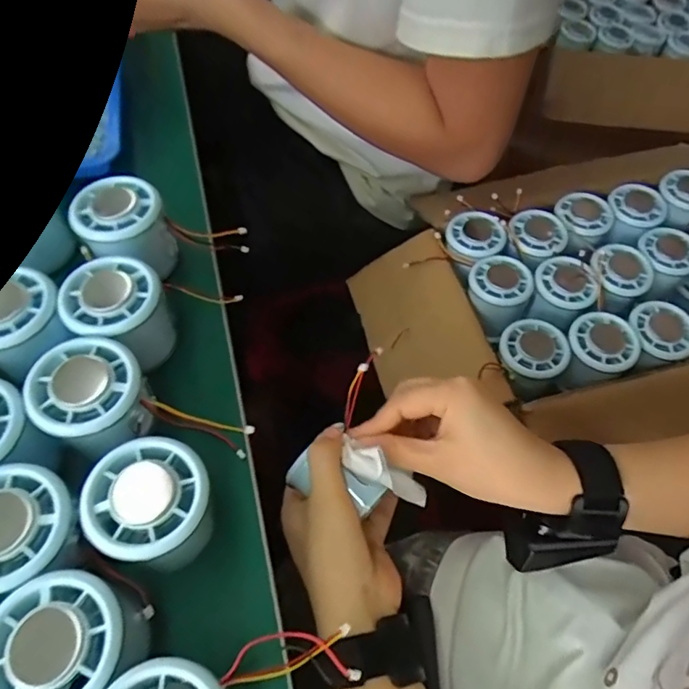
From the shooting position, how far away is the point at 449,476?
1.100 ft

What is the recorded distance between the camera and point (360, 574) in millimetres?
307

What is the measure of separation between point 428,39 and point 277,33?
0.510ft

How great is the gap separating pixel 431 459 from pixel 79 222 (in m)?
0.274

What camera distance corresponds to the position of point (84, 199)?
1.158 feet

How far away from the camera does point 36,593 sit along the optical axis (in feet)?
0.754

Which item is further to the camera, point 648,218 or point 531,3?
point 648,218

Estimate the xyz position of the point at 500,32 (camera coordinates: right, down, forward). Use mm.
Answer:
(98, -196, 332)

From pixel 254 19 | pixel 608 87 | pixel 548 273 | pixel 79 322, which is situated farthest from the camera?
pixel 608 87

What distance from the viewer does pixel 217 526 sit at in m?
0.306

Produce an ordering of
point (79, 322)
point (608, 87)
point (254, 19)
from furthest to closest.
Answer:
1. point (608, 87)
2. point (254, 19)
3. point (79, 322)

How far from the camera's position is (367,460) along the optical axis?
339 millimetres

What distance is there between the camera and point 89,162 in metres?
0.449

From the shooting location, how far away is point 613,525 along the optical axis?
318 millimetres

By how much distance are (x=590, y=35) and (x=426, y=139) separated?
0.638m

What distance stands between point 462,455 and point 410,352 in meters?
0.159

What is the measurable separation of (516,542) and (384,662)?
0.418ft

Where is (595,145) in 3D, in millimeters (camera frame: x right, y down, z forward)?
(434, -345, 916)

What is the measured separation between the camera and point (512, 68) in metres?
0.359

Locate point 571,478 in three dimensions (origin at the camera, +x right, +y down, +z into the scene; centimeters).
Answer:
(13.7, 8.1, 31.9)

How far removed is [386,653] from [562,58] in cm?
89.6

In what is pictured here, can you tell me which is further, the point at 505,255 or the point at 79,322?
the point at 505,255

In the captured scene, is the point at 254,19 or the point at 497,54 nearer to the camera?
the point at 497,54
